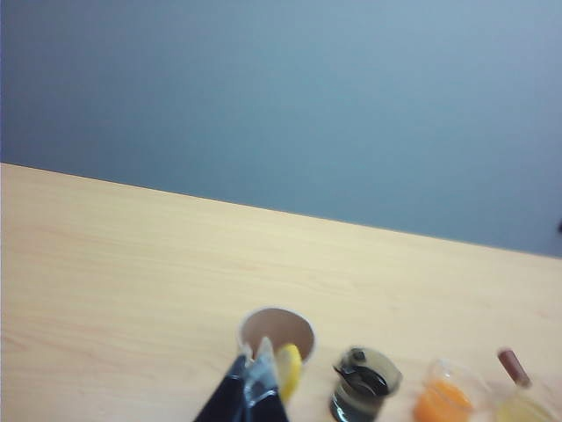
What distance separates point (x=470, y=119) from the paper cup seen at (x=277, y=332)? Answer: approximately 145.3cm
Based on this photo, what's the distance between point (x=287, y=221) and point (x=126, y=243)? Answer: approximately 27.4cm
What's the depth to the paper cup seen at (x=277, y=332)? Answer: approximately 39.3cm
Which lies at the greater depth: point (x=126, y=243) or point (x=287, y=221)? Answer: point (x=287, y=221)
What distance separates point (x=96, y=142) from the camera? Answer: approximately 156.4cm
Along the viewing direction, how far away is point (x=80, y=148)? Answer: approximately 157.9cm
Point (x=371, y=159) closer than 100cm to the lens? Answer: no
